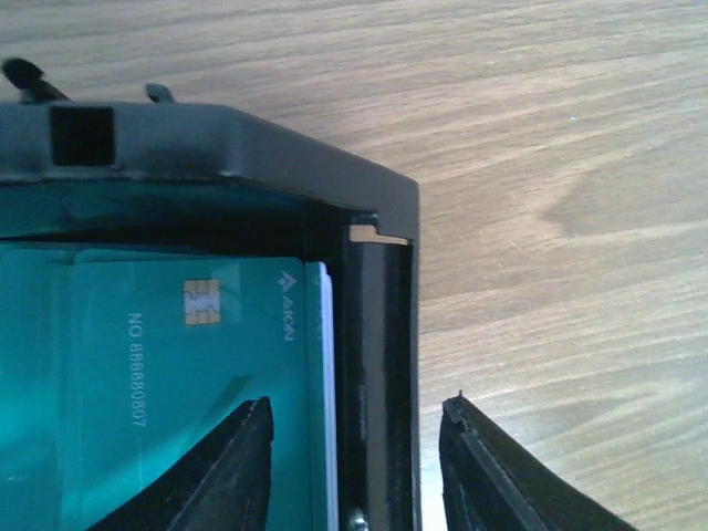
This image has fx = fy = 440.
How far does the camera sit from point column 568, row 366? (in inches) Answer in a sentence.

In camera coordinates, point column 568, row 366 has a depth of 5.8 in.

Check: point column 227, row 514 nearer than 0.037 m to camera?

no

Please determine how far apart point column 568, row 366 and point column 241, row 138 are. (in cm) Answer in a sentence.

The actual distance between point column 568, row 366 and point column 241, row 138 is close to 13.6 cm.

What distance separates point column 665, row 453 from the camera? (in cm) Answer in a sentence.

In this image, the depth of point column 665, row 453 is roughly 15.5 cm.

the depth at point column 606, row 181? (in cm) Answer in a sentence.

The camera is separated from point column 606, row 181 by 14.7 cm.

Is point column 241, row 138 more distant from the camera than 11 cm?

no

